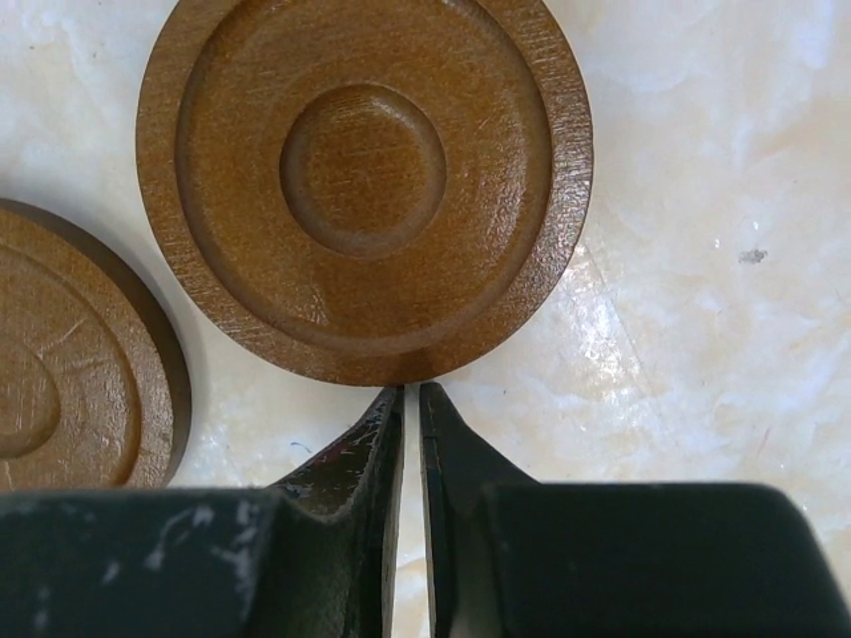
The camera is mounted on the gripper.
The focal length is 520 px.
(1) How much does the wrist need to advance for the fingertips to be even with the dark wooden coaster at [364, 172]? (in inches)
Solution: The dark wooden coaster at [364, 172] is 1.2 inches ahead.
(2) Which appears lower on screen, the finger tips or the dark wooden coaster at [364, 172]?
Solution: The finger tips are lower in the photo.
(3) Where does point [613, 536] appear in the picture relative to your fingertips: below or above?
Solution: Point [613, 536] appears below the fingertips in the picture.
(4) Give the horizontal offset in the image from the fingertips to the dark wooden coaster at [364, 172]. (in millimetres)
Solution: Roughly 11 millimetres left for the dark wooden coaster at [364, 172].
